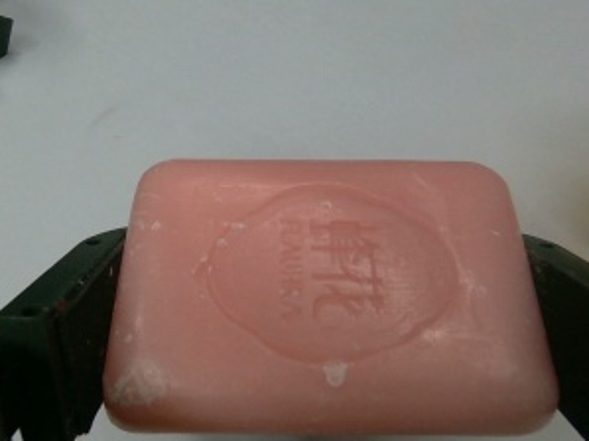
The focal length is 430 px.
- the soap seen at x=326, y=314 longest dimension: 0.073 metres.
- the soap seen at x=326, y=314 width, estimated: 0.048 metres.
